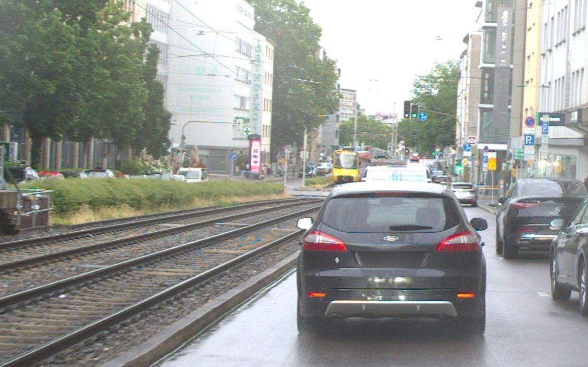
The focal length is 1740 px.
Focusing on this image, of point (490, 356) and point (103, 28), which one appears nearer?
point (490, 356)

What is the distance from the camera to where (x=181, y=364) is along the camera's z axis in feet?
46.9

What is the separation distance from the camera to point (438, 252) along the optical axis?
605 inches

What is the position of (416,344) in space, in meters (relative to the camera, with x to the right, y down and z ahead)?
(1.09, 1.43, 15.49)

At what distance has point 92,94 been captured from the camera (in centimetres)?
8036

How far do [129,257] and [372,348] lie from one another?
14349 millimetres

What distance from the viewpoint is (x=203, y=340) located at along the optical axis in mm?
15907

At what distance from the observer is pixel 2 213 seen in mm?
36781

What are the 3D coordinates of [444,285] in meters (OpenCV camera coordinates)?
(1.33, 0.90, 15.43)

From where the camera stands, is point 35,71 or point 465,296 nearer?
point 465,296

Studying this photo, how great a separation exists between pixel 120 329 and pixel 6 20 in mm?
51491

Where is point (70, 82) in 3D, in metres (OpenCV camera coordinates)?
(-8.78, -3.95, 68.86)

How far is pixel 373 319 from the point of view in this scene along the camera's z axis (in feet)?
53.0

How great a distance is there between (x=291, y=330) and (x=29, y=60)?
53.9m

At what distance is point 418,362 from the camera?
46.3 ft

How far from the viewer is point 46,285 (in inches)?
901

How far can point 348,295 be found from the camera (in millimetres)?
15465

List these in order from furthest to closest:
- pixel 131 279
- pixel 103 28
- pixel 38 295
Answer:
pixel 103 28, pixel 131 279, pixel 38 295

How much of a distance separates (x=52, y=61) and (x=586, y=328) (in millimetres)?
53133

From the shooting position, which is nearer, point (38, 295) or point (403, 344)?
point (403, 344)

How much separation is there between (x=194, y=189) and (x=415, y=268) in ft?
162

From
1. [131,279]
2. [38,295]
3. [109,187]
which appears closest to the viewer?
[38,295]

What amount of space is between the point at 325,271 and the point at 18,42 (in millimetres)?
52612
